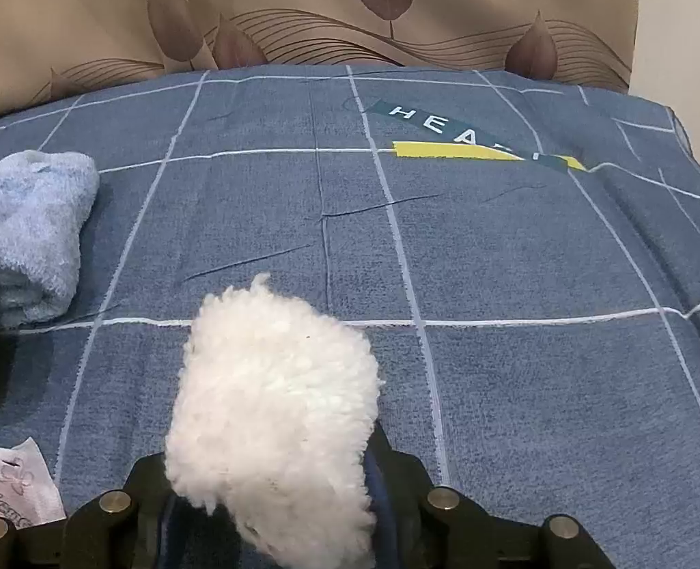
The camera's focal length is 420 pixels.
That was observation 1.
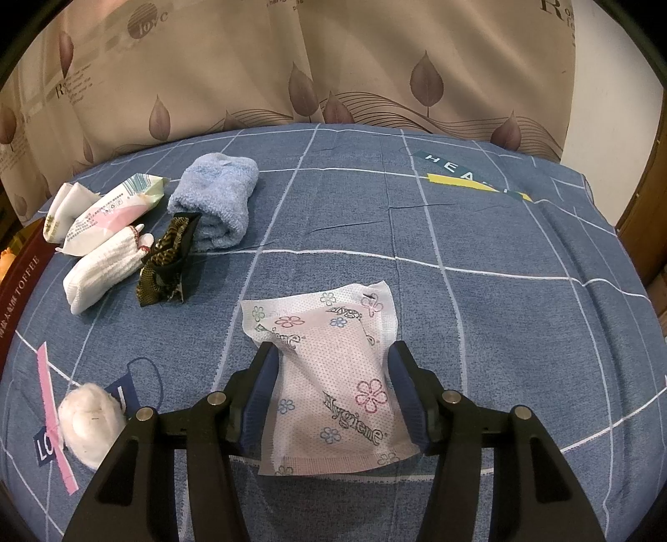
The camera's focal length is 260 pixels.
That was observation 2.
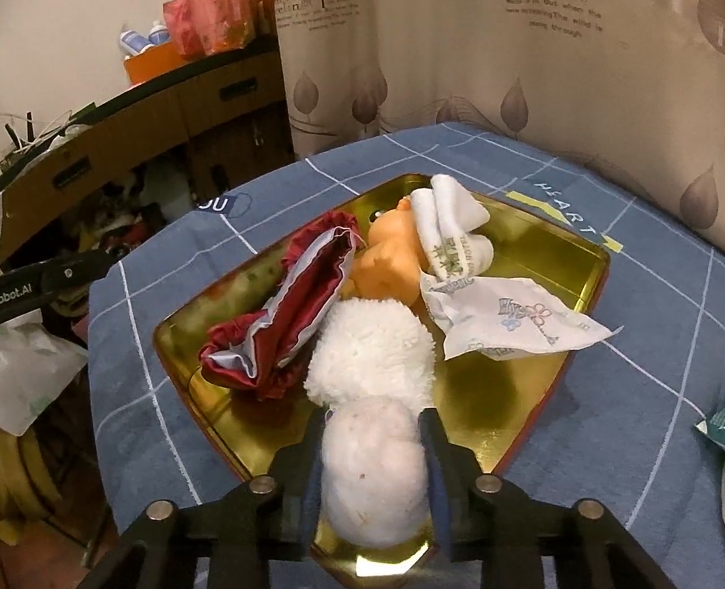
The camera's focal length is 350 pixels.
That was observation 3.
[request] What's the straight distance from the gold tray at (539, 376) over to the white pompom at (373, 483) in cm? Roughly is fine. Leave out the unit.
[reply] 14
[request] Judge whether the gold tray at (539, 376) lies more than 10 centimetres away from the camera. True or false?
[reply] True
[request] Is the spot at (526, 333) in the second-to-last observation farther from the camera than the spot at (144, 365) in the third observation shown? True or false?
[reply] False
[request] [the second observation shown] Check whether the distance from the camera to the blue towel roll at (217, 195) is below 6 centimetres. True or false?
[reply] False
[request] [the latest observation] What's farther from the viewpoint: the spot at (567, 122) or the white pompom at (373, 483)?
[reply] spot at (567, 122)
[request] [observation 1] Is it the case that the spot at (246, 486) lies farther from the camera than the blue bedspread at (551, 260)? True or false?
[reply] False
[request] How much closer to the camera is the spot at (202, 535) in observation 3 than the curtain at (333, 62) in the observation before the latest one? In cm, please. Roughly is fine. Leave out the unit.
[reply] 21
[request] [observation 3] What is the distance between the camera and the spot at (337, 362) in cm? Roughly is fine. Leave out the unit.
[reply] 15
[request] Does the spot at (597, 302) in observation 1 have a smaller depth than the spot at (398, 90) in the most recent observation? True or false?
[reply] True
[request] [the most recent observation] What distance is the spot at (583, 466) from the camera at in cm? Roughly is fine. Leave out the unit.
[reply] 14
